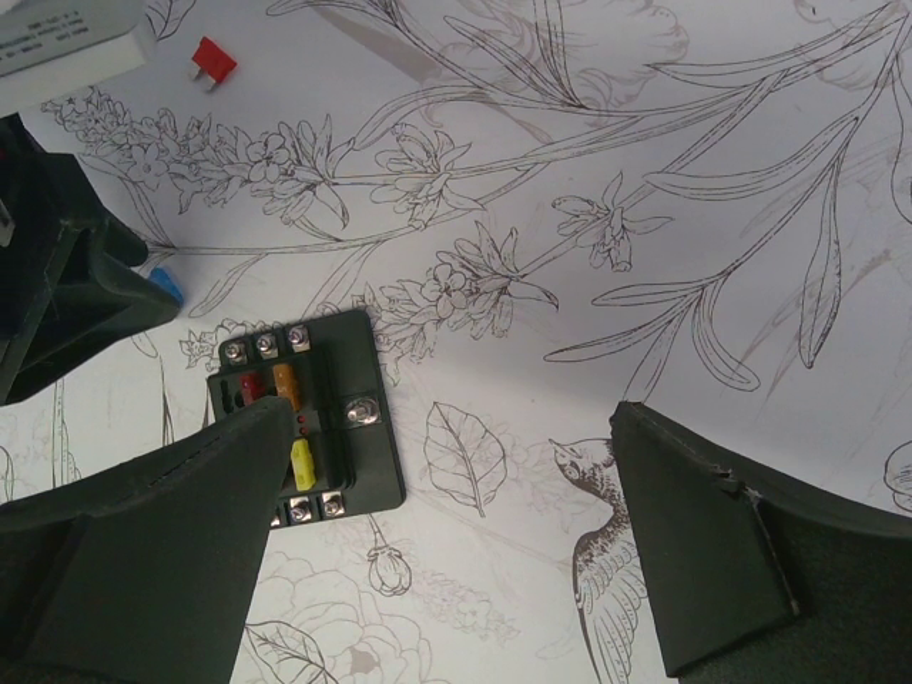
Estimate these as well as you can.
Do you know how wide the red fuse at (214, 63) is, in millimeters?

~18 mm

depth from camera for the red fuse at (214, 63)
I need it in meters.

~0.251 m

